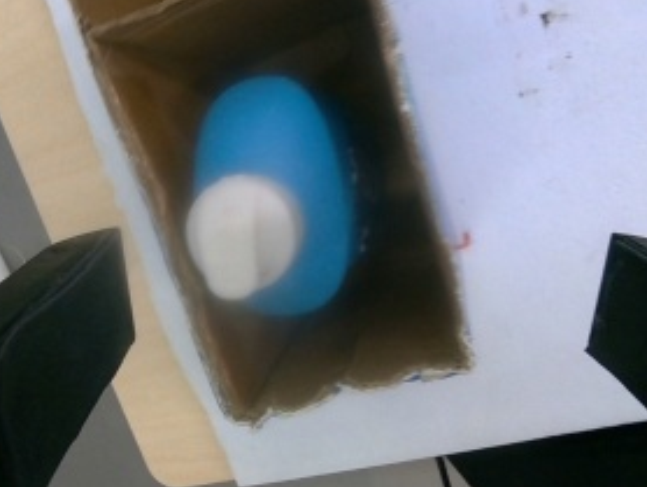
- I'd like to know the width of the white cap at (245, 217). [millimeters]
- 32mm
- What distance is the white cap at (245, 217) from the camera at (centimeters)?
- 13.2cm
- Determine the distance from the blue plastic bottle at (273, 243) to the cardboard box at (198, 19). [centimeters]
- 9.9cm
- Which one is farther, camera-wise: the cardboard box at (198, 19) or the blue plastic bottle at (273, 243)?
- the cardboard box
